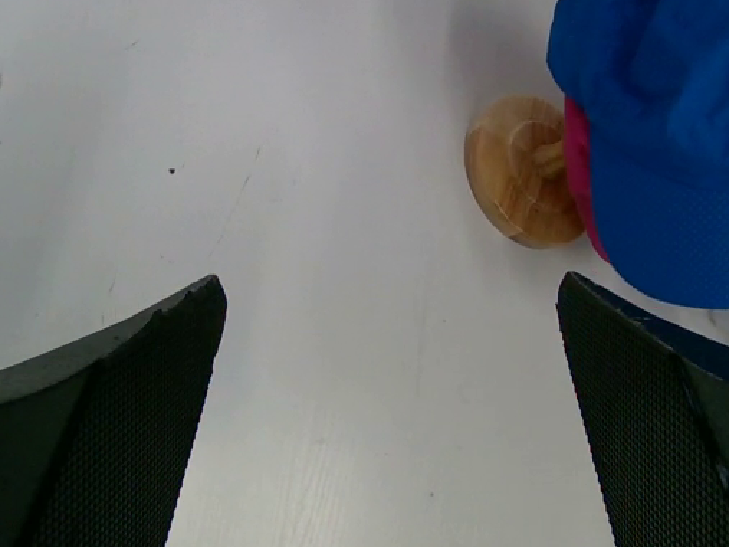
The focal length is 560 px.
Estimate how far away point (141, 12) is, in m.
0.41
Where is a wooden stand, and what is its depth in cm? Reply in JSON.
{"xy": [521, 172], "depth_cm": 51.8}
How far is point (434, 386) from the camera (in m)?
0.44
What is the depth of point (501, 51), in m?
0.59
